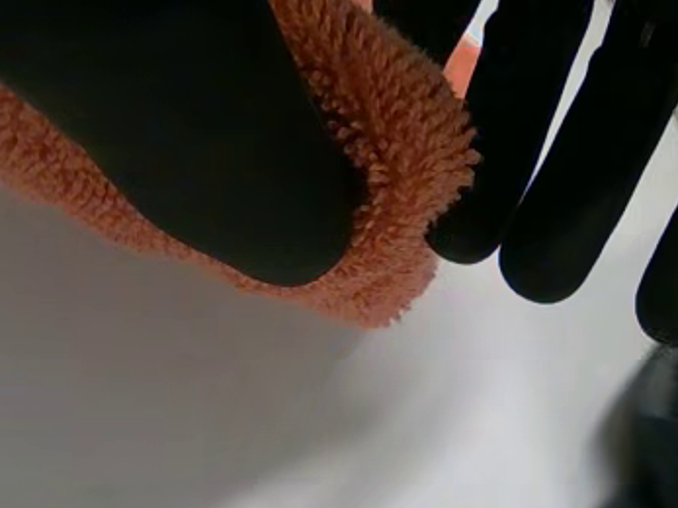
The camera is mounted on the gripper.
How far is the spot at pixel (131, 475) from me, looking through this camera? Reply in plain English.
Maybe 17 centimeters.

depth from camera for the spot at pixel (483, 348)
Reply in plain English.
27 centimeters or so.

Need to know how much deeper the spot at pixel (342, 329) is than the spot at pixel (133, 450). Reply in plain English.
The spot at pixel (342, 329) sits 6 centimeters further back.

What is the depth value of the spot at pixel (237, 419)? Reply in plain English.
The depth is 19 centimeters.

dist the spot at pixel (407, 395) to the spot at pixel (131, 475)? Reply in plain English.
It's about 9 centimeters.

